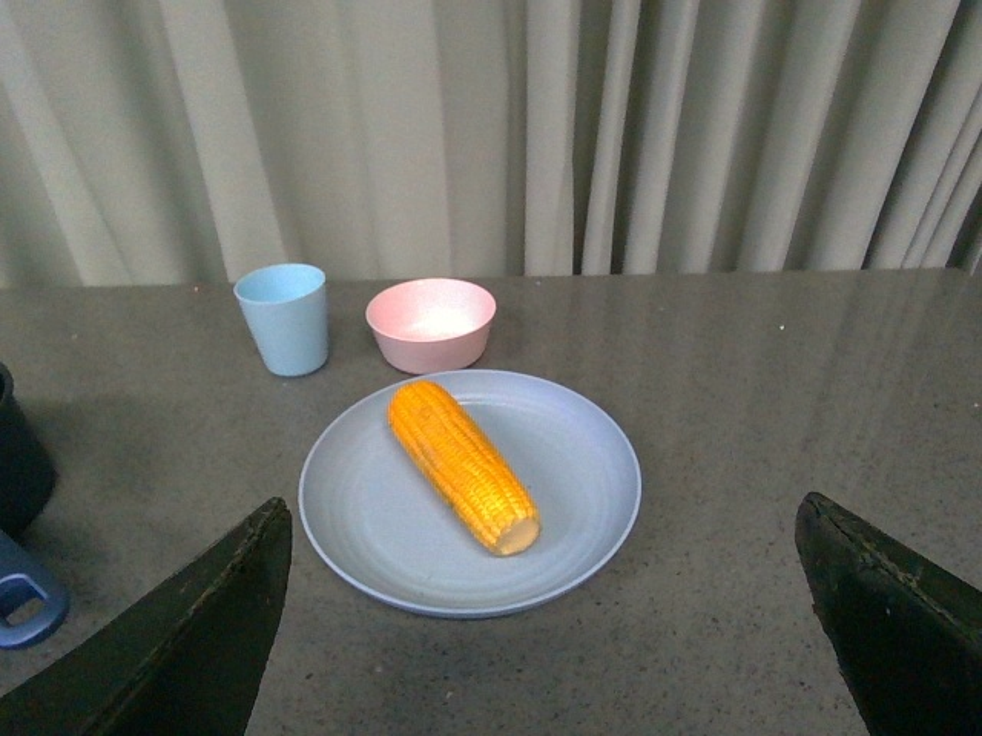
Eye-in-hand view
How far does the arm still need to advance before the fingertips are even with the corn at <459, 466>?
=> 226 mm.
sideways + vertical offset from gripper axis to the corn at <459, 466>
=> Left by 29 mm, down by 171 mm.
